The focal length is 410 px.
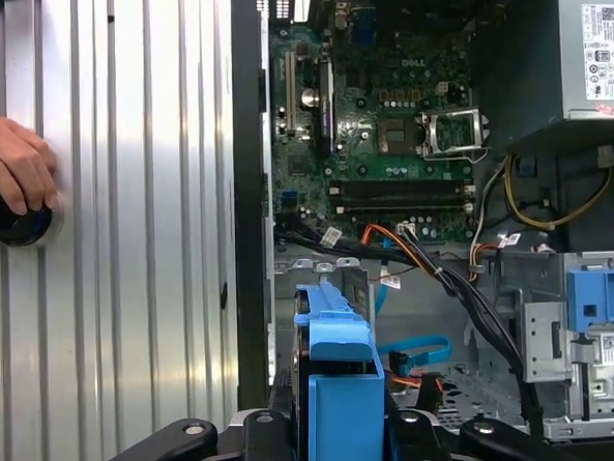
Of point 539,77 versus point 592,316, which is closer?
point 592,316

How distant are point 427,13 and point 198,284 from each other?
1.182 feet

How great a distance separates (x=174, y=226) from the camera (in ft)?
1.51

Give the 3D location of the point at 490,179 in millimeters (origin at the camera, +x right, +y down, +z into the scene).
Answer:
(204, -57, 459)

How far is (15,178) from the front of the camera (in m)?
0.39

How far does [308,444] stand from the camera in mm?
111

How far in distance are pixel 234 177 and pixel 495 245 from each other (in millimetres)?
291

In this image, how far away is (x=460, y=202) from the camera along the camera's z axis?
45.2 cm

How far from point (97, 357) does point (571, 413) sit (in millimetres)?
457

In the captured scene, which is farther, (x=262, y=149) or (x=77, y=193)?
(x=77, y=193)

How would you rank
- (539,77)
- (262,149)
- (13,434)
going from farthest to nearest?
(13,434) > (539,77) > (262,149)

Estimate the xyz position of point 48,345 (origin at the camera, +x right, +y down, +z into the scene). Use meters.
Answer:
(-0.285, 0.126, 0.444)

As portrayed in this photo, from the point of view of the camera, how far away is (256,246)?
28.9cm

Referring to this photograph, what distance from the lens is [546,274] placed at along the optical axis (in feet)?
1.12

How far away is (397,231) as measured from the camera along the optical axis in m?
0.44

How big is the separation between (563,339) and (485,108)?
252 mm

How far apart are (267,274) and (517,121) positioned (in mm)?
279

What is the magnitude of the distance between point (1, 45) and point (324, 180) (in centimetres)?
39.5

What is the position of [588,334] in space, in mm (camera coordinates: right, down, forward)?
(217, 80, 315)

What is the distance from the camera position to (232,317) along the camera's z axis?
460 mm

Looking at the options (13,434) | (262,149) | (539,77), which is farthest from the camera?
(13,434)

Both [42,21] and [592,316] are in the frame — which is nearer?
[592,316]

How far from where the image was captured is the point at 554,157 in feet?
1.58
